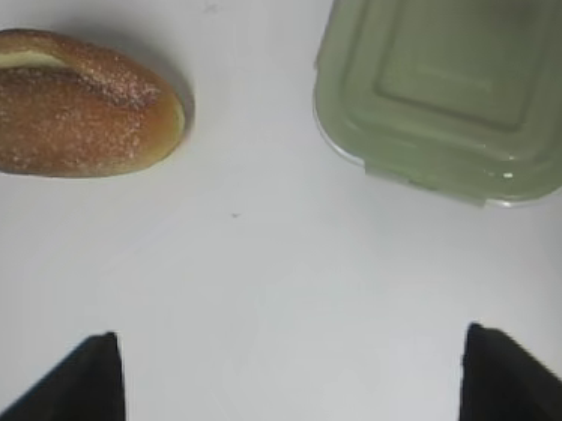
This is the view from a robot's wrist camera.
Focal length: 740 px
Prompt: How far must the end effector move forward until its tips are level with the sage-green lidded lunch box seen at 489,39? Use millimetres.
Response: 162

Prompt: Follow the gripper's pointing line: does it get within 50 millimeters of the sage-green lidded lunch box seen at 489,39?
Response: No.

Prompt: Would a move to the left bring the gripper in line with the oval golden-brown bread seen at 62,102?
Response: Yes.

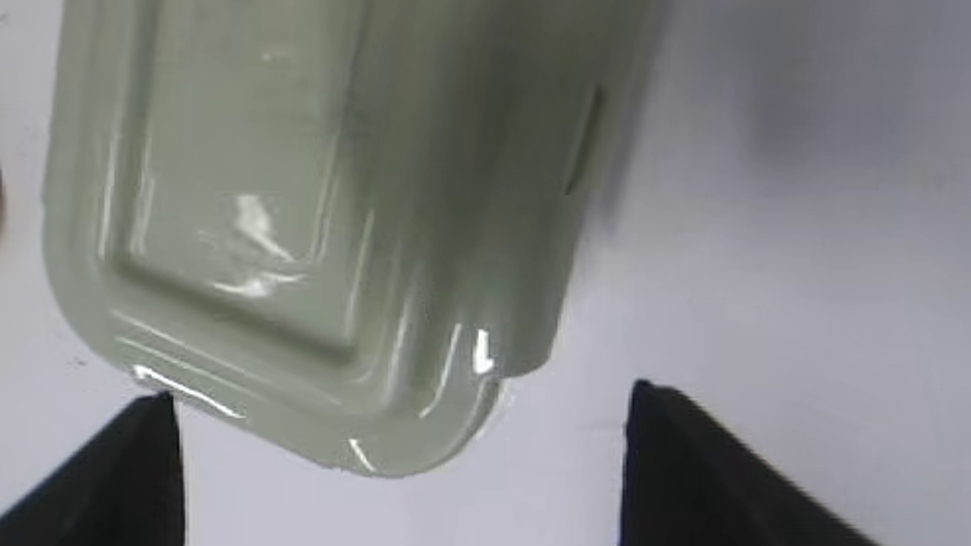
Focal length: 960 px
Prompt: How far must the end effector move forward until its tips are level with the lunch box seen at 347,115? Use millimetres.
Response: 56

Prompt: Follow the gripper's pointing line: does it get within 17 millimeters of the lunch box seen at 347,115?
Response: No.

